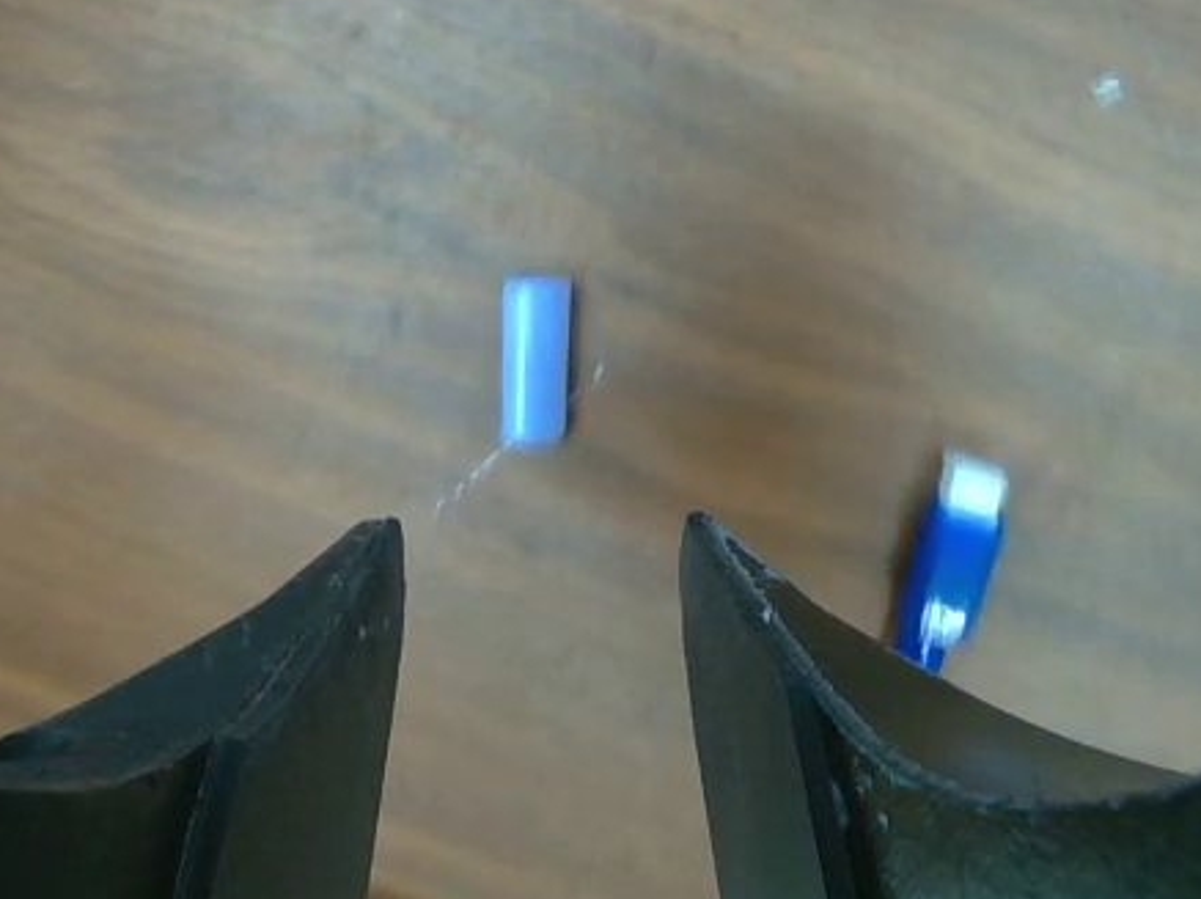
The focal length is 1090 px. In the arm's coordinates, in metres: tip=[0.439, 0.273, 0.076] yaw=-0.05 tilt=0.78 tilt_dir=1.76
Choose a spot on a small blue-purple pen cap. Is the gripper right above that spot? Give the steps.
Small blue-purple pen cap: at (955, 551)
Going straight down, the gripper lands at: (613, 463)
Offset right in the image ≈ 0.062 m
Offset up in the image ≈ -0.011 m
Image right, in the arm's axes = (cos(yaw), sin(yaw)) = (cos(-0.05), sin(-0.05)) = (0.999, -0.050)
Image up, in the arm's axes = (-sin(yaw), cos(yaw)) = (0.050, 0.999)
Move = offset right × image right + offset up × image up = 0.062 × (0.999, -0.050) + (-0.011) × (0.050, 0.999) = (0.061, -0.014) m
New position = tip + move = (0.439, 0.273) + (0.061, -0.014) = (0.500, 0.259) m
Length of the move = √(0.061² + (-0.014)²) = 0.063 m
Lined up (within 0.02 m)? 0.063 ≥ 0.02, so no
